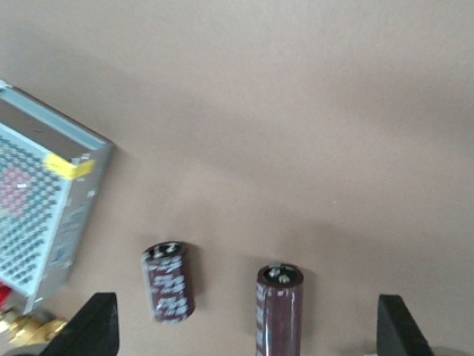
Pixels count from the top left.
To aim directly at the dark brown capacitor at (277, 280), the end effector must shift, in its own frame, down.
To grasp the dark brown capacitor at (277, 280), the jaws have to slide right.
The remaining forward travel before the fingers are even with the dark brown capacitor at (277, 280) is 10.9 cm.
